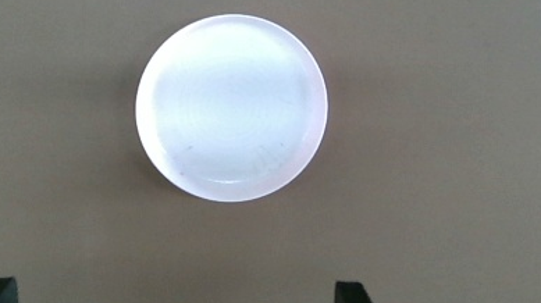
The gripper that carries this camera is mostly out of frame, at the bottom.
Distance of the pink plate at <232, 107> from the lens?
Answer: approx. 535mm
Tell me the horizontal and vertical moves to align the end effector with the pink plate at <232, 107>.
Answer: right 31mm, up 7mm
